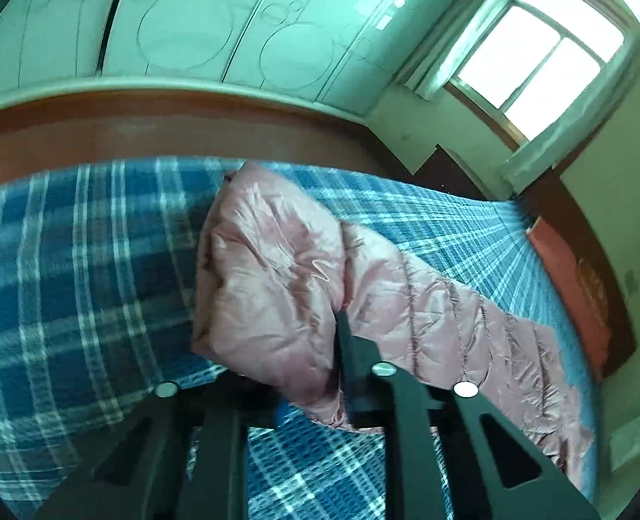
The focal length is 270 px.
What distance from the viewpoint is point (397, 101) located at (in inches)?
76.23

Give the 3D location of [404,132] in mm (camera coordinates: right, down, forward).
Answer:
(709, -1069, 1984)

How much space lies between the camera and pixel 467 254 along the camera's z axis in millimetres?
338

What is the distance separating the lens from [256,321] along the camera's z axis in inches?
3.15

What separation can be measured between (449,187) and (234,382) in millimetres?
1749

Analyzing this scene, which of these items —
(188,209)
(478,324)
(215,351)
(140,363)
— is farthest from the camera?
(478,324)

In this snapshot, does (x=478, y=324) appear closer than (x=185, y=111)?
Yes

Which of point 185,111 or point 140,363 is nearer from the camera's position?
point 140,363

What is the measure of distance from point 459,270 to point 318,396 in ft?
0.90

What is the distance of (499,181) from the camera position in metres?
1.52

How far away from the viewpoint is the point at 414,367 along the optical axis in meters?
0.16

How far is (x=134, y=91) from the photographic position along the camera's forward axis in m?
1.00

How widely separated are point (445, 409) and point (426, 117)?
227.6cm

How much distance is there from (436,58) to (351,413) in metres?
2.33

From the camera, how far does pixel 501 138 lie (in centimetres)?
147.0

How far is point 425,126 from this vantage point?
1.84 m

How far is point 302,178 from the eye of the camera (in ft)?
0.78

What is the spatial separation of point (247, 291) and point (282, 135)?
164.6 centimetres

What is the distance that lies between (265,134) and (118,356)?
157.0 cm

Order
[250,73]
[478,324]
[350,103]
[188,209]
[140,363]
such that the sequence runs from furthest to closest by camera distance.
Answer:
[350,103]
[250,73]
[478,324]
[188,209]
[140,363]

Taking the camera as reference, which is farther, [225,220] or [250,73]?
[250,73]

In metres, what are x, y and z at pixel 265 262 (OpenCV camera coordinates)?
(-0.020, 0.001, 0.098)

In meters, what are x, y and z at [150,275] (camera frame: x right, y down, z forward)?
(-0.090, 0.008, 0.122)
